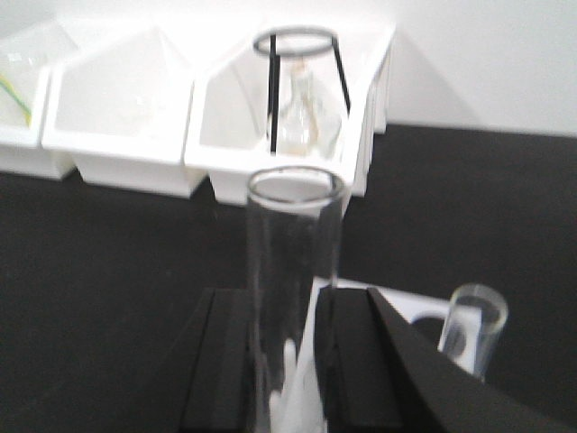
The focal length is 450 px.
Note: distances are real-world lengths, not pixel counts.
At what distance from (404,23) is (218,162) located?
0.909 feet

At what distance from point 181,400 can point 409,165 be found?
0.442 metres

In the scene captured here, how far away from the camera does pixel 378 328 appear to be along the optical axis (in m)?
0.098

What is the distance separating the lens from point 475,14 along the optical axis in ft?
1.576

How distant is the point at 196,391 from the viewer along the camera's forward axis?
74 millimetres

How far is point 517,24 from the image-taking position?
474mm

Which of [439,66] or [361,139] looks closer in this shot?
[361,139]

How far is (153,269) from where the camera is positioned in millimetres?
373

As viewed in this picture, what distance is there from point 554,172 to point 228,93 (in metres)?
0.338

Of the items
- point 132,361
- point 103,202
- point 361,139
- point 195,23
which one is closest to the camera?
point 132,361

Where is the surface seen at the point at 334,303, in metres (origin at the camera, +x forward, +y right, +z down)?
(0.100, 0.010, 0.022)

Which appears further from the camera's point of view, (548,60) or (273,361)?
(548,60)

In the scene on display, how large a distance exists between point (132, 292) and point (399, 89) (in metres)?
0.385

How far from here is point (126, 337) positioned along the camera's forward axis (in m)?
0.317

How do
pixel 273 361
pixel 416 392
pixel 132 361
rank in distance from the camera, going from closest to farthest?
pixel 416 392 < pixel 273 361 < pixel 132 361

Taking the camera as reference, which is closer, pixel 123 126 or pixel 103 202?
pixel 103 202

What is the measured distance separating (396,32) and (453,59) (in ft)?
0.232

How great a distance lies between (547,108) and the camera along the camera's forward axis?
510 millimetres

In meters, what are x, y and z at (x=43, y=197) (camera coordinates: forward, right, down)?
(0.475, -0.256, -0.006)

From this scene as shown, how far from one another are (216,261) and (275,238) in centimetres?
29.3

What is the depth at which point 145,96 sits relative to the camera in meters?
0.567

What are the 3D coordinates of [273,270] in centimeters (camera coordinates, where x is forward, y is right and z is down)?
(9.3, -0.3, 1.4)

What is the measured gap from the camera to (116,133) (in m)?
0.519
